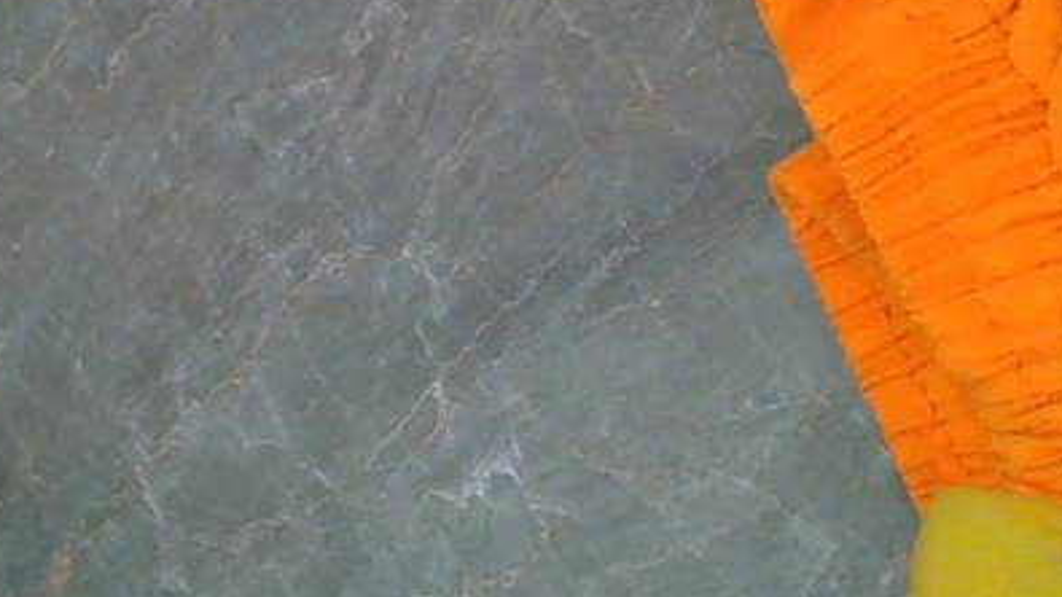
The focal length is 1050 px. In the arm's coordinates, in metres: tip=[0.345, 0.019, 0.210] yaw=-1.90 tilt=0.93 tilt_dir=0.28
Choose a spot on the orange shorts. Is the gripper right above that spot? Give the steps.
Orange shorts: at (1036, 47)
Spot straight below the gripper: (909, 469)
Error right in the image ≈ 0.042 m
Error up in the image ≈ 0.079 m
Image right, in the arm's axes = (cos(yaw), sin(yaw)) = (cos(-1.90), sin(-1.90)) = (-0.323, -0.946)
Image up, in the arm's axes = (-sin(yaw), cos(yaw)) = (0.946, -0.323)
Move = error right × image right + error up × image up = 0.042 × (-0.323, -0.946) + 0.079 × (0.946, -0.323) = (0.061, -0.065) m
Target = tip + move = (0.345, 0.019) + (0.061, -0.065) = (0.406, -0.046) m
Length of the move = √(0.061² + (-0.065)²) = 0.089 m
Lined up (within 0.02 m)? 0.089 ≥ 0.02, so no
